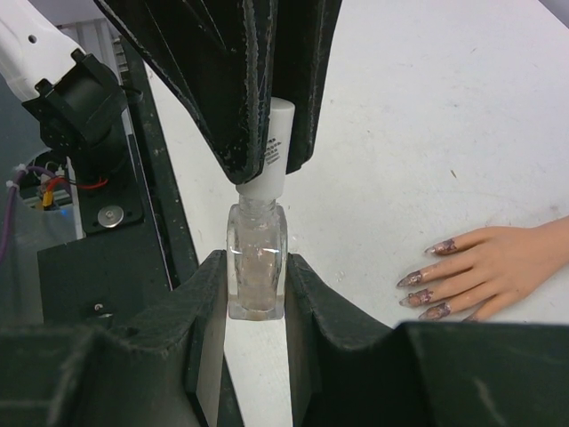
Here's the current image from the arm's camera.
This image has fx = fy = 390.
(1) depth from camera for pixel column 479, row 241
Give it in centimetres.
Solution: 44.7 cm
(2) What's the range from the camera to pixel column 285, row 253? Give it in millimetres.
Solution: 129 mm
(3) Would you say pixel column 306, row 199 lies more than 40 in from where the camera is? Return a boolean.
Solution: False
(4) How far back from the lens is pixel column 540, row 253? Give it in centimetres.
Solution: 42.1 cm
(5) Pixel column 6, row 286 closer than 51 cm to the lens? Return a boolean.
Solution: True
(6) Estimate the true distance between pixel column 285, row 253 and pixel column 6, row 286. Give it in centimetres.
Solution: 41.4 cm
